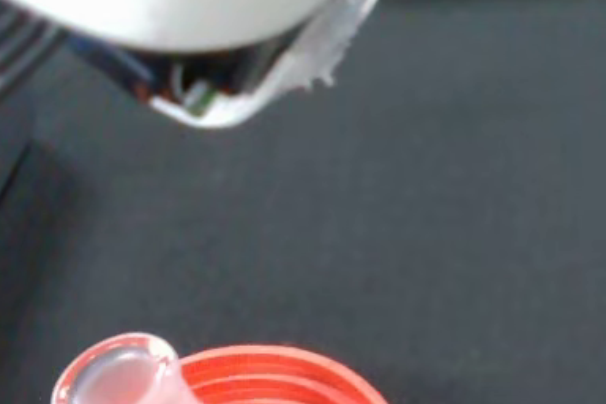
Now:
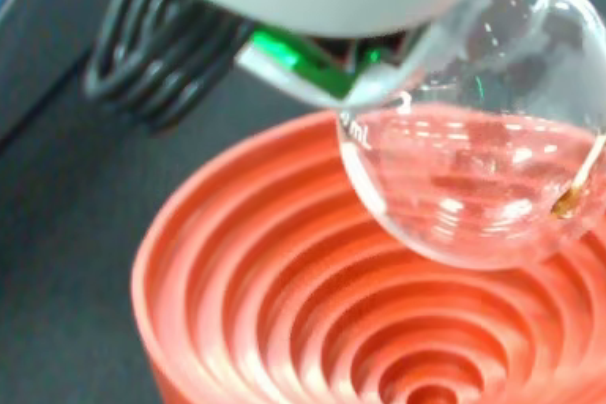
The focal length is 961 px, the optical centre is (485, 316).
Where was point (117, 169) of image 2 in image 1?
[9, 370]
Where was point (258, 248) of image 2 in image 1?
out of view
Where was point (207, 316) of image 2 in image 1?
out of view
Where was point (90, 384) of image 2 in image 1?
out of view
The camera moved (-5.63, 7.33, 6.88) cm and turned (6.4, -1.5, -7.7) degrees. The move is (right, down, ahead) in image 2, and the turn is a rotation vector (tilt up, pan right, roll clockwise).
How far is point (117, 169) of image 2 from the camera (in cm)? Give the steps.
In image 1: (9, 370)
Lens distortion: too large to triangulate
Depth ≈ 26.1 cm
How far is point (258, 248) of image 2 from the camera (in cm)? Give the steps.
In image 1: out of view, so can't triangulate
Depth ≈ 17.6 cm
